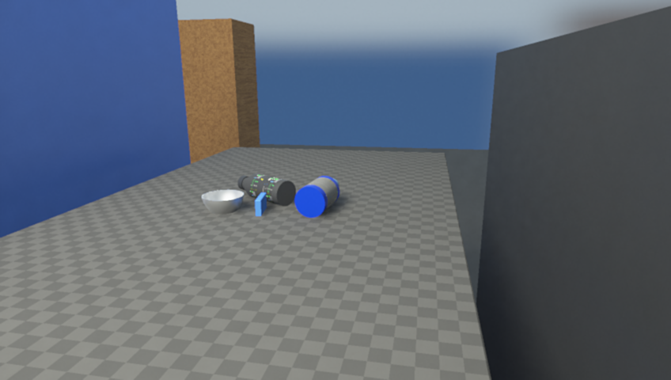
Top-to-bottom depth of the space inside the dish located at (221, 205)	23 mm
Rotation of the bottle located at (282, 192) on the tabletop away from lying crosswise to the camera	42 degrees
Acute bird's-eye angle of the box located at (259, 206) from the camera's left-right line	88 degrees
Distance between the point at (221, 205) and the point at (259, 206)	68 mm
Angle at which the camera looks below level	15 degrees
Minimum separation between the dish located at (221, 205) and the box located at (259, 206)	29 mm
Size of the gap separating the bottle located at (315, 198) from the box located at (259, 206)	61 mm
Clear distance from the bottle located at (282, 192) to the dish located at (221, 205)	33 mm
